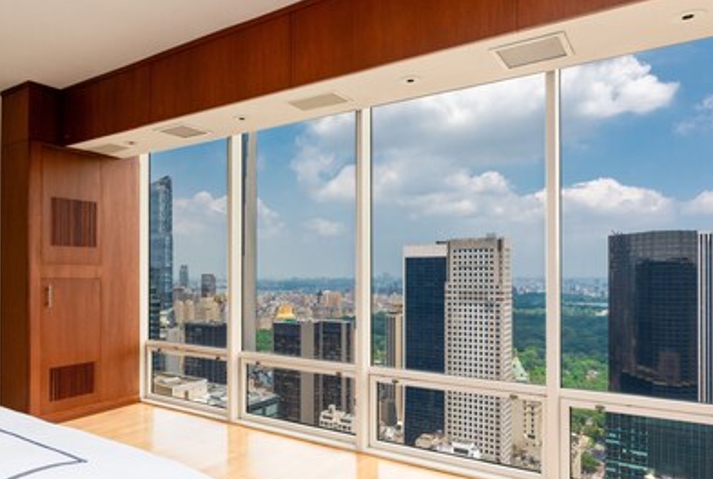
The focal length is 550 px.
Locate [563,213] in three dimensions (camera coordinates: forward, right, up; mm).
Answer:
(3629, 1240, 151)

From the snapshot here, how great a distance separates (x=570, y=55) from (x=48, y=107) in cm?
404

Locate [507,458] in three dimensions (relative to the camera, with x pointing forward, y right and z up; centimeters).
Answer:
(365, 94, -141)

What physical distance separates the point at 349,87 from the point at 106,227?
2923 millimetres

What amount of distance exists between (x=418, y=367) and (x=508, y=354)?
639 millimetres

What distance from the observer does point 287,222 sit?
4.70 metres

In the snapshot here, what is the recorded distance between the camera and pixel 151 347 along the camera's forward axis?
17.6ft

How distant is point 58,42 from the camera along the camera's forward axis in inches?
145

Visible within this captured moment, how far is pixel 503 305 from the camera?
149 inches

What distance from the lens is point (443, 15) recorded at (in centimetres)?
296

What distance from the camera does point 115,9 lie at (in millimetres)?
3301

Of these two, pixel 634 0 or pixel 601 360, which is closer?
pixel 634 0

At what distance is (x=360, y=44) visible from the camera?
317 centimetres

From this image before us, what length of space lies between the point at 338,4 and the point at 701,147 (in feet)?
7.02

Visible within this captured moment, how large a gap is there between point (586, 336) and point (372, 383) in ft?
4.87

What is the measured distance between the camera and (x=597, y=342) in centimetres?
350

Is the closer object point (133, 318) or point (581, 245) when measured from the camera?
point (581, 245)

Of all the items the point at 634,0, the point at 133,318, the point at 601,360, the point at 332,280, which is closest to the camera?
the point at 634,0

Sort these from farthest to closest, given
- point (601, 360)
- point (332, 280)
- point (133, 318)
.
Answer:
point (133, 318)
point (332, 280)
point (601, 360)

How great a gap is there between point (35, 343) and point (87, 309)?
1.94 ft

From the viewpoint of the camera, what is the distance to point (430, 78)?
333 cm

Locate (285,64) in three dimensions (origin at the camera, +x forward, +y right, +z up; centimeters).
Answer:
(342, -45, 107)

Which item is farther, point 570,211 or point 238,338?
point 238,338
